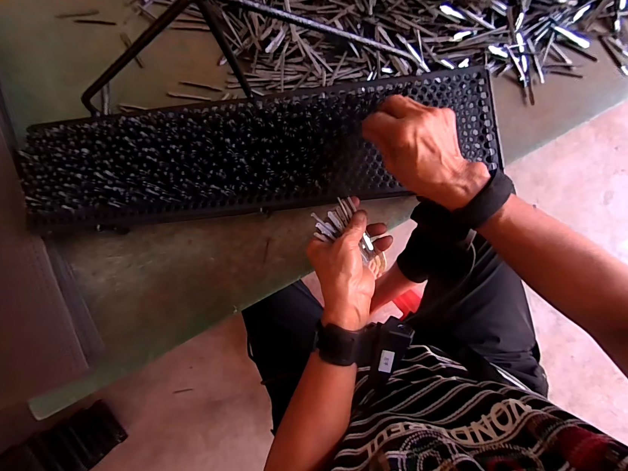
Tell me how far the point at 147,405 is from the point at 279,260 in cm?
88.0

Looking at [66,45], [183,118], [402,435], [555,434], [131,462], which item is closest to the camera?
[555,434]

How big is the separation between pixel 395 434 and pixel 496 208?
226 millimetres

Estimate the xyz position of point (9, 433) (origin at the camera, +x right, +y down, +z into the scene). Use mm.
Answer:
(-1193, 773, 1178)

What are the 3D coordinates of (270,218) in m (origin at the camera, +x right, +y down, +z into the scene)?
(-0.065, -0.025, 0.445)

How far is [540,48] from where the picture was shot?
1.439 ft

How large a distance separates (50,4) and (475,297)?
0.827 m

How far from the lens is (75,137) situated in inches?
15.37

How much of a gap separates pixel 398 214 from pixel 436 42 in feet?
0.821

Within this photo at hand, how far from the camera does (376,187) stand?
0.377 meters

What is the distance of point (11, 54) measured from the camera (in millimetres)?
495

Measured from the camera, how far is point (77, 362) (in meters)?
0.402

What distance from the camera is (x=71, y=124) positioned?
1.301 ft

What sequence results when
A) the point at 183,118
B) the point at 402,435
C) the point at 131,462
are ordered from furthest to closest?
the point at 131,462
the point at 183,118
the point at 402,435

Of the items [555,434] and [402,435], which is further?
[402,435]

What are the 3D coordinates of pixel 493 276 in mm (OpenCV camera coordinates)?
(276, 63, 462)

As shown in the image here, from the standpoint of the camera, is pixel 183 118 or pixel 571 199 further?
pixel 571 199

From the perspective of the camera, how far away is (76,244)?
453 millimetres

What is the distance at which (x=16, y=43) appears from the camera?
49.4cm

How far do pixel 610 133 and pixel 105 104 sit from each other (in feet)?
4.595

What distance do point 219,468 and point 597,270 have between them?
1.130m

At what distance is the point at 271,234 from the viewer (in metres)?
0.444

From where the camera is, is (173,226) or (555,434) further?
(173,226)
